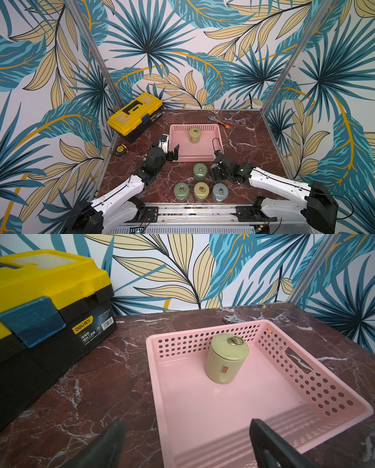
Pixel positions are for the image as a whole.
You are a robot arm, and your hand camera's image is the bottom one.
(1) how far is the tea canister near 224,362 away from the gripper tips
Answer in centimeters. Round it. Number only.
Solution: 18
